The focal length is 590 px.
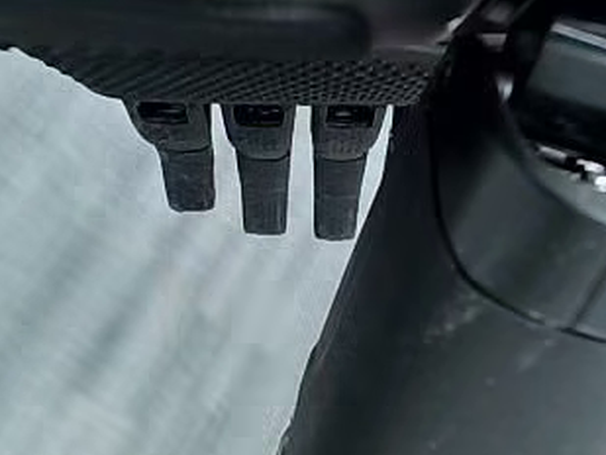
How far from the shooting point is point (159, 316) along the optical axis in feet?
2.176

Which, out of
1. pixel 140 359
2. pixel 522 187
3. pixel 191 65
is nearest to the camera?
pixel 522 187

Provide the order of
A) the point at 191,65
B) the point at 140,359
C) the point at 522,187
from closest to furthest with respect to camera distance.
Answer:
the point at 522,187 < the point at 191,65 < the point at 140,359

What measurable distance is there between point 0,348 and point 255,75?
591mm

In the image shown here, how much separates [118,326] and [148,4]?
62.7 cm

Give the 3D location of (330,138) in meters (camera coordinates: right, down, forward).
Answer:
(0.006, -0.020, 0.133)

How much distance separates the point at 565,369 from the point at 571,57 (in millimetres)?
28

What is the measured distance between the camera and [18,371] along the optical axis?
59.4 cm

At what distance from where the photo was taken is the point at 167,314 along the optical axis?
26.33 inches

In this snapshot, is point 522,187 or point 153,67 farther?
point 153,67

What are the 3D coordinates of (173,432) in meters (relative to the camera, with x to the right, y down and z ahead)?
(-0.144, 0.228, 0.675)

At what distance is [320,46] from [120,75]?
4.4 cm

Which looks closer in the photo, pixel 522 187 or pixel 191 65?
pixel 522 187

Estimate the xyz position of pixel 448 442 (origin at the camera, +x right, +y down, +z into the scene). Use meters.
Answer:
(0.015, 0.022, 0.061)

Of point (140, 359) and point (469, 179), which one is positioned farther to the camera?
point (140, 359)

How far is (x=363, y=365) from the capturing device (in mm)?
63

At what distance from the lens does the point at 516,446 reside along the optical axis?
0.197 feet

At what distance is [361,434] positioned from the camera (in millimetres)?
64

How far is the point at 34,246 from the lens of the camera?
1.964ft

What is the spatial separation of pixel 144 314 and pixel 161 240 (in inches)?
3.26

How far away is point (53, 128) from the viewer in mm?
604

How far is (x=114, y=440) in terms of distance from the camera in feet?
2.107

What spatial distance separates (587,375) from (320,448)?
31 mm
